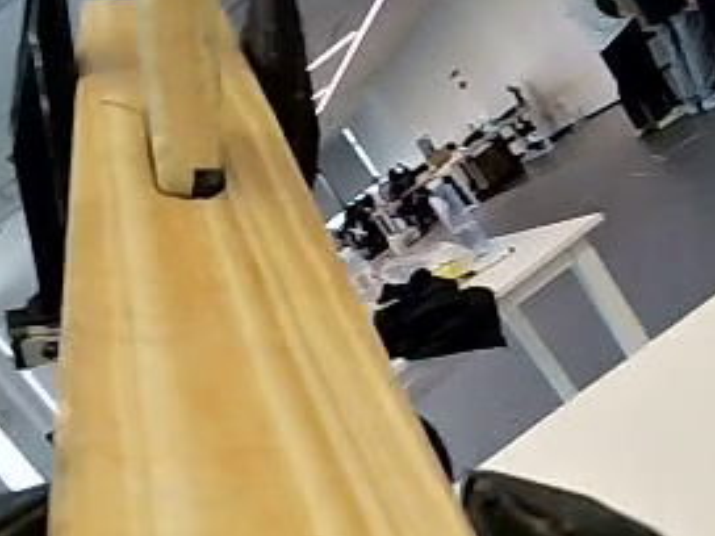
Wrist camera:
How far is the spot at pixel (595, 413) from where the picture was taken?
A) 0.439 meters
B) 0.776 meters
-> B
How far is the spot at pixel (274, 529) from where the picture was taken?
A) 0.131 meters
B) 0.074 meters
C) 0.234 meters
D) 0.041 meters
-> B
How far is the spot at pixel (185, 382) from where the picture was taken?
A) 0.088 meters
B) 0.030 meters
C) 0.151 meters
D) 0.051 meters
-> A
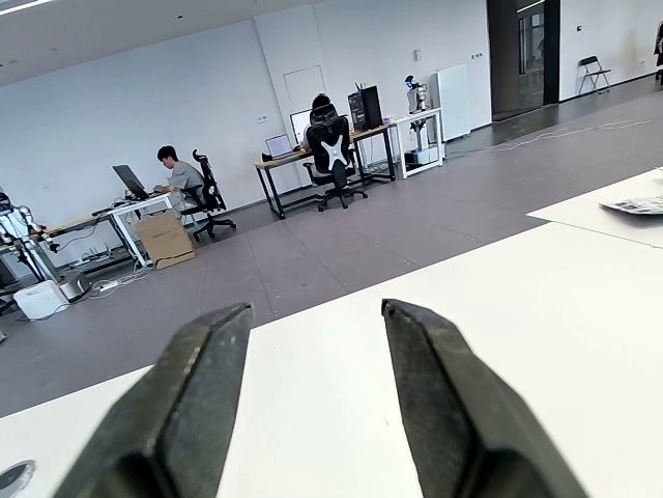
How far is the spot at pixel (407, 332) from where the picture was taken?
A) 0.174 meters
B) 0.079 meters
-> B
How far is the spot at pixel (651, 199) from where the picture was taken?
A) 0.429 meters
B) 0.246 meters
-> A
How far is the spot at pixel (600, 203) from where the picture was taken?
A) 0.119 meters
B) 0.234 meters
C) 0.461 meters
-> C
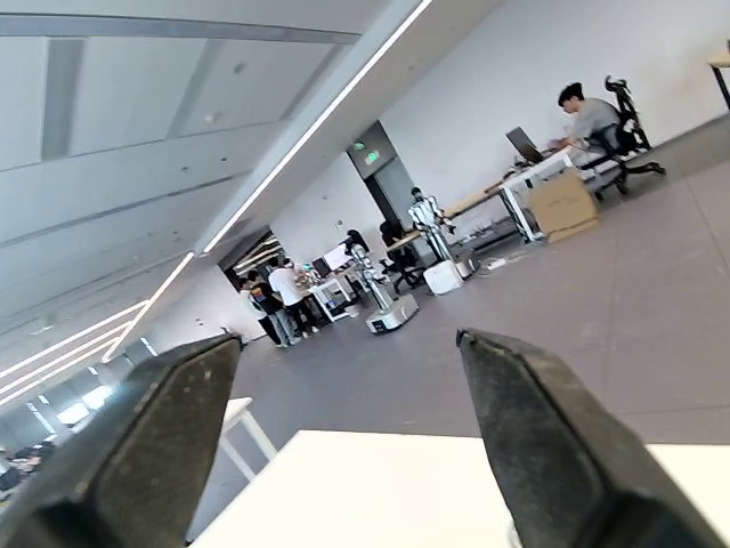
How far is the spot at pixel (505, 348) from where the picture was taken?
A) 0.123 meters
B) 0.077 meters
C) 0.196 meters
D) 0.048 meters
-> B
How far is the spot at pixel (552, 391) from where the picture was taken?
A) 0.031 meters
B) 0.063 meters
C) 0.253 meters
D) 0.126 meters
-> B
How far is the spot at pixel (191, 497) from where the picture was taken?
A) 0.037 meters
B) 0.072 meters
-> B
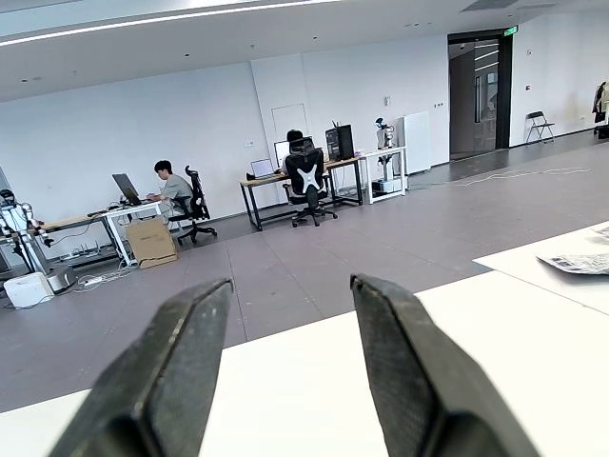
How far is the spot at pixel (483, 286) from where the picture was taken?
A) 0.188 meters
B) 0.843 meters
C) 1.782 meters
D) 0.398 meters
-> D
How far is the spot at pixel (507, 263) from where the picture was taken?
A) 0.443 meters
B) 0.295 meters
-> A
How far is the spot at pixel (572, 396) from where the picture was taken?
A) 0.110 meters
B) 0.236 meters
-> B
